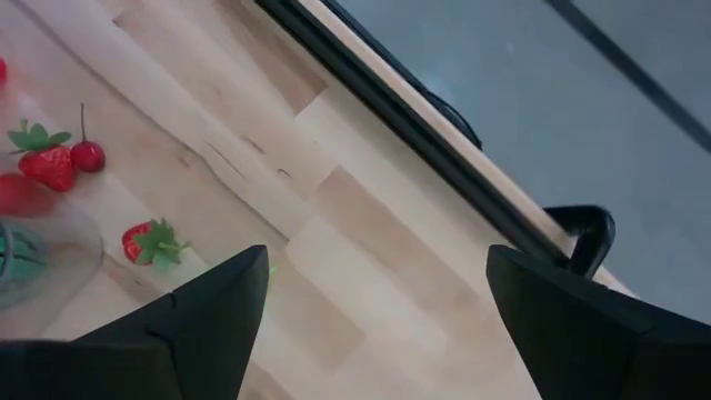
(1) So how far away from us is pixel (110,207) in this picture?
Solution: 27.7 centimetres
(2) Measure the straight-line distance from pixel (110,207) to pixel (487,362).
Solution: 32.8 centimetres
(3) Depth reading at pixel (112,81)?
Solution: 28.8 centimetres
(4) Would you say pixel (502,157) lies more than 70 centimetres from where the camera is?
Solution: yes
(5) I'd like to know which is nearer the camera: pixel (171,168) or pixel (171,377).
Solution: pixel (171,377)
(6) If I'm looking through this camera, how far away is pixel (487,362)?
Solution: 30.1 centimetres
